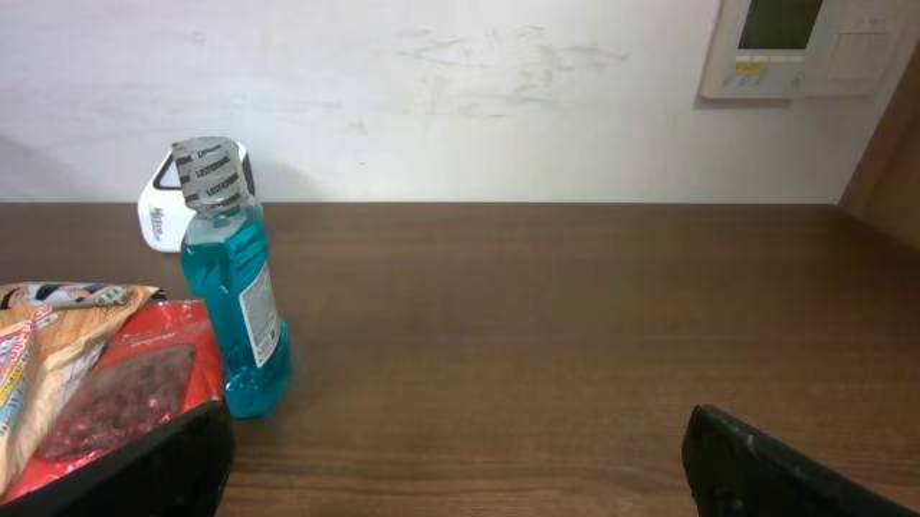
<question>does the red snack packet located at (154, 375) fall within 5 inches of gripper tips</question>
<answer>no</answer>
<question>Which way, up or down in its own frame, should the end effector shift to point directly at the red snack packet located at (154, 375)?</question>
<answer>down</answer>
